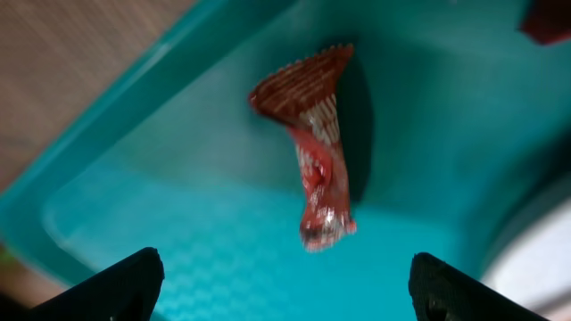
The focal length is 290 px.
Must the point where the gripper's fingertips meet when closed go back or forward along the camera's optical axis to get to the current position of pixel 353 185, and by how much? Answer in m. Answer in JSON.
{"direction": "forward", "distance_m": 0.032}

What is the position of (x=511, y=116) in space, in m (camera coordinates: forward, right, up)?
(0.099, 0.077, 0.016)

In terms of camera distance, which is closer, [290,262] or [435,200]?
[435,200]

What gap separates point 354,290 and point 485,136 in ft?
0.368

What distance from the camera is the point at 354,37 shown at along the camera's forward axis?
0.094m

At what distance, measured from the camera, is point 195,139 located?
0.425 ft

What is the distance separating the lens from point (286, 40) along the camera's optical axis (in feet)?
0.323

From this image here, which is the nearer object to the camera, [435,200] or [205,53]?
[205,53]

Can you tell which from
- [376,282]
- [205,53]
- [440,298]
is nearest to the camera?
[440,298]

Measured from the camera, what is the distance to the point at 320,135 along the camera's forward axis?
9.4 centimetres

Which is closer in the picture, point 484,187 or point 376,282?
point 484,187

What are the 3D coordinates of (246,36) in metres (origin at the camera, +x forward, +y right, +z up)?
(0.099, -0.014, 0.043)

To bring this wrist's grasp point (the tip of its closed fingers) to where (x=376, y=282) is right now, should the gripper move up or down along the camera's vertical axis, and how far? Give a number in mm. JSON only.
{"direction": "down", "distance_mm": 34}

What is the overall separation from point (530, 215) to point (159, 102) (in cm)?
15.7

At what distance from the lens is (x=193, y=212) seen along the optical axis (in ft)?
0.517

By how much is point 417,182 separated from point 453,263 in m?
0.056

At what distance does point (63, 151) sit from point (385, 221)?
0.498 feet

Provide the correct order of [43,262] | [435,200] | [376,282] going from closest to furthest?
[435,200], [376,282], [43,262]

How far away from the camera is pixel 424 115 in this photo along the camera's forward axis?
104 millimetres

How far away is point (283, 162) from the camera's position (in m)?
0.128

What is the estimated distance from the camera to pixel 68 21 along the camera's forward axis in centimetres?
11.1

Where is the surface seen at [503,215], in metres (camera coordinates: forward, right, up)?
(0.121, 0.092, -0.023)

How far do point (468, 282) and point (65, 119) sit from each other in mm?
175

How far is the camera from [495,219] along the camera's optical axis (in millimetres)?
124

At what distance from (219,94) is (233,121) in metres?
0.013

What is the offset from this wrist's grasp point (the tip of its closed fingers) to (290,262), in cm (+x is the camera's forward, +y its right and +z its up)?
(7.1, 0.3, -2.4)

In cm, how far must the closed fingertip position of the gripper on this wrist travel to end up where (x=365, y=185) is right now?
5.2
